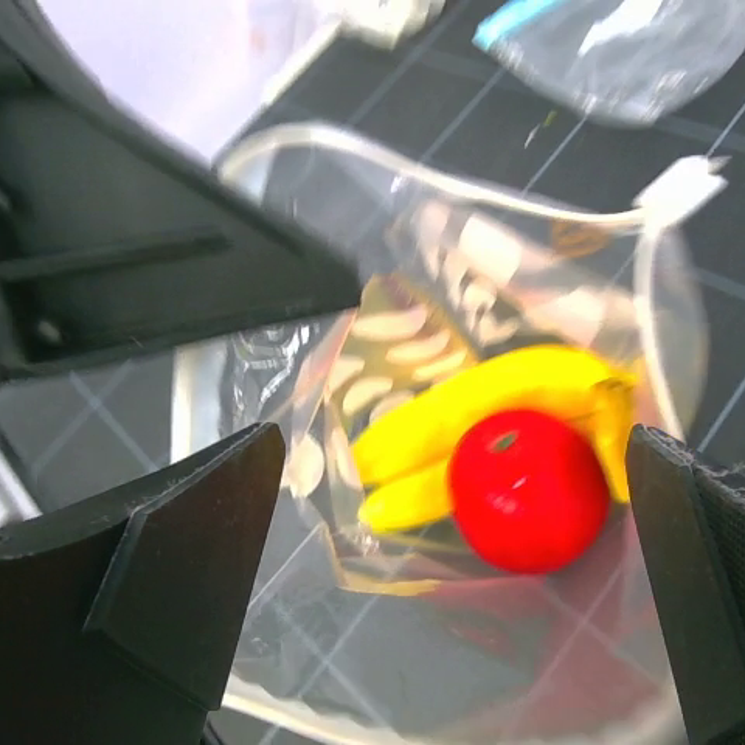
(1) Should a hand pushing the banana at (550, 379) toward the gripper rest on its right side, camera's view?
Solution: Yes.
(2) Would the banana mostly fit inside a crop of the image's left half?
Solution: No.
